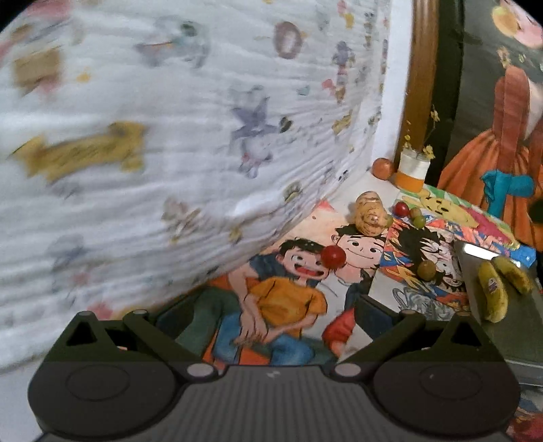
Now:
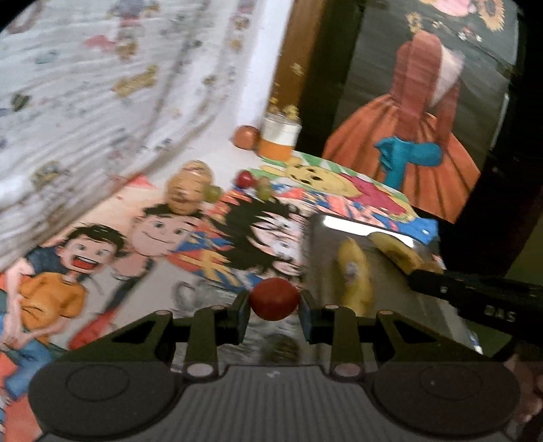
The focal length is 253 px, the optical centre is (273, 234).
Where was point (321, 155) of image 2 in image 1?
[437, 185]
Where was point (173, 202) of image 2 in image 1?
[366, 226]
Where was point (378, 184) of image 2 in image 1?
[487, 215]
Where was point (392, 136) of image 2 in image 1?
[495, 169]
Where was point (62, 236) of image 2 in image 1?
[278, 246]
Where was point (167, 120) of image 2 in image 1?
[346, 154]
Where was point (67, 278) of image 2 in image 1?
[297, 282]
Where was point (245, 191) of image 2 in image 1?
[402, 219]
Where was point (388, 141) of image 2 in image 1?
[491, 173]
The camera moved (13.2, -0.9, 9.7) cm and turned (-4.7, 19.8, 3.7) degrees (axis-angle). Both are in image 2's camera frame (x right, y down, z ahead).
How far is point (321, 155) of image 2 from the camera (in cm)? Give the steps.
Same point in image 1: (437, 185)
Lens distortion: too large to triangulate
Depth: about 86.8 cm
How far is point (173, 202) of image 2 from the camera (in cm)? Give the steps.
Same point in image 1: (366, 226)
Lens distortion: too large to triangulate
Depth: about 29.1 cm
